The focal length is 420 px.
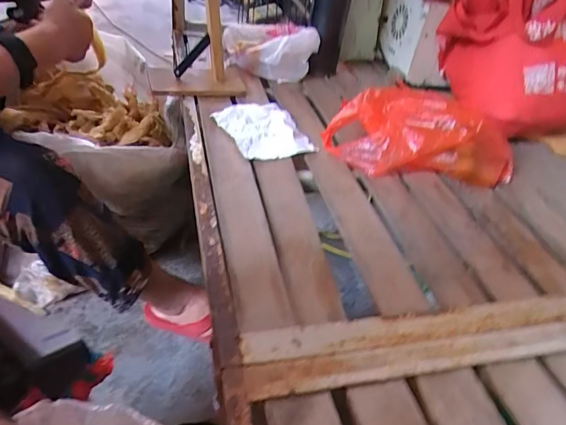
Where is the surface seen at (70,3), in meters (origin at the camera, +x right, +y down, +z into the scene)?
(-0.311, -0.306, 0.619)

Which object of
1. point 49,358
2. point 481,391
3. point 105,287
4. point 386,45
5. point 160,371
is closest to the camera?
point 49,358

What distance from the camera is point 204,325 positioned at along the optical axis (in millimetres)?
772

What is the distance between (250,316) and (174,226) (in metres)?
0.460

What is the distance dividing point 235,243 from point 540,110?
606 millimetres

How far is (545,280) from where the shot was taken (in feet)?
1.705

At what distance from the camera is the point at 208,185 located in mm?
574

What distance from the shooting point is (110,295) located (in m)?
0.640

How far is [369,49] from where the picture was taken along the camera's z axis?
112.8 cm

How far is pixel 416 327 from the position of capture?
438 mm

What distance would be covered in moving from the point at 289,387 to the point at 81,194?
0.363 metres

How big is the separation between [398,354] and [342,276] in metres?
0.534

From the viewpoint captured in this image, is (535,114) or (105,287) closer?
(105,287)

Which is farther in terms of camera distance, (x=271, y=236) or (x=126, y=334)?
(x=126, y=334)

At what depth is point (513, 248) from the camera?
1.835 ft

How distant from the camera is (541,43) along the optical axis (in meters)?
0.714

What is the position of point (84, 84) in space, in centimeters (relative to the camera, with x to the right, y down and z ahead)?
(-39.3, -25.3, 83.6)

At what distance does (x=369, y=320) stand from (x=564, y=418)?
185 millimetres

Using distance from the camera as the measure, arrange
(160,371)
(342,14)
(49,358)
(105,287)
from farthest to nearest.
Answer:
(342,14) → (160,371) → (105,287) → (49,358)

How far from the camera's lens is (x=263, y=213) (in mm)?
556

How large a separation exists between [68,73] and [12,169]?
1.269 feet

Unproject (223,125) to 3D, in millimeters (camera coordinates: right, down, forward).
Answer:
(-97, -142, 684)

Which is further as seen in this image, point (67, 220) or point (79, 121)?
point (79, 121)
